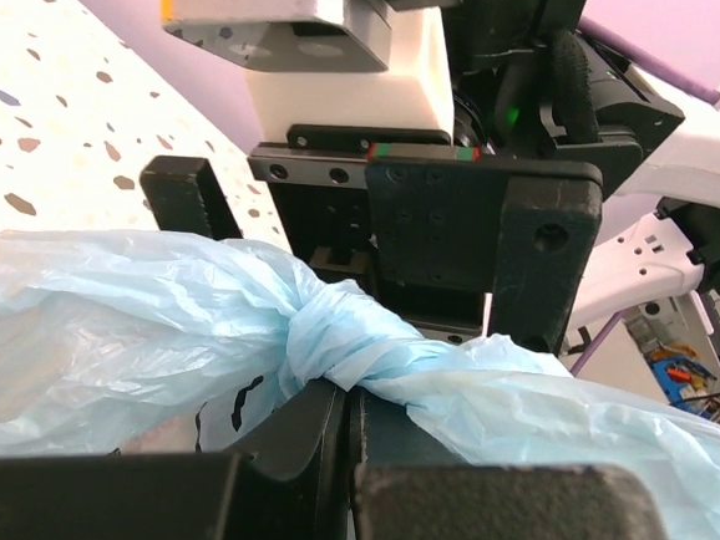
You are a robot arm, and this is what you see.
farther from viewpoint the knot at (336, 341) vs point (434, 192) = point (434, 192)
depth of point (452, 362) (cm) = 9.9
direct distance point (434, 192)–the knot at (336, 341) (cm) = 5.1
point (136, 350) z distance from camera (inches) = 4.2
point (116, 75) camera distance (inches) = 19.9
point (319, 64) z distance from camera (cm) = 12.1
